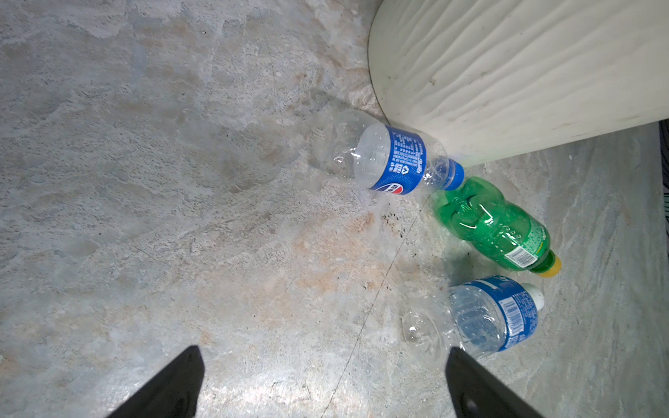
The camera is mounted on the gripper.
I need to know which of the point at (596,388) and the point at (597,132) is farther from the camera.
the point at (596,388)

How far away from the viewer does the point at (276,134) sit? Report lengths in m.
around 0.235 m

Is the point at (535,400) nearer to the point the photo was taken from than the point at (312,22)? True or false?
false

which is deeper the point at (329,355) or the point at (582,311)
the point at (582,311)

Roughly how far is the point at (312,22) from the point at (535,400) in the actual scene? Report lengths in m.
around 0.499 m

